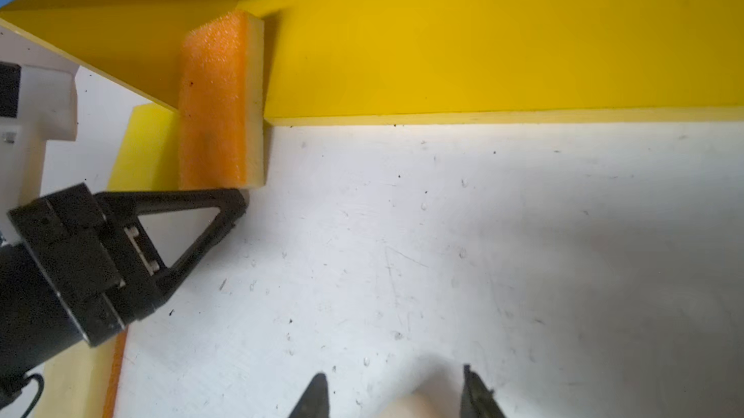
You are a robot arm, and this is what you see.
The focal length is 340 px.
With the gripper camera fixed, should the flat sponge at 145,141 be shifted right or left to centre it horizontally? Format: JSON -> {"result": "right"}
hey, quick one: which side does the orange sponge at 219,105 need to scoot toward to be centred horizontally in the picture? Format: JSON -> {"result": "right"}
